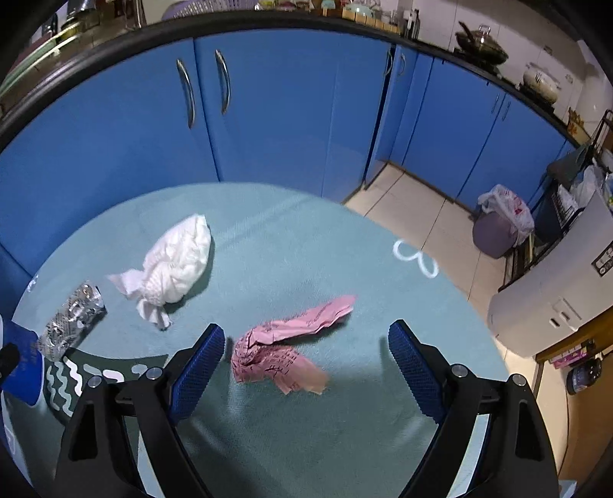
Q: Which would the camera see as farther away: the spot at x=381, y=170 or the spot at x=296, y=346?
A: The spot at x=381, y=170.
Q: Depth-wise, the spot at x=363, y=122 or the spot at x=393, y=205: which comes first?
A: The spot at x=363, y=122.
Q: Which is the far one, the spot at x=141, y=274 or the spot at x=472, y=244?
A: The spot at x=472, y=244.
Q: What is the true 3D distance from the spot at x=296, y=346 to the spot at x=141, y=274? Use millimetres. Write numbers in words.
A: One hundred six millimetres.
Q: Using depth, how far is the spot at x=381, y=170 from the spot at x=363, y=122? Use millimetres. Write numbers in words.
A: Five hundred fifty-three millimetres.
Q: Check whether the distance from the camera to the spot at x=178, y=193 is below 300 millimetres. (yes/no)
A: Yes.
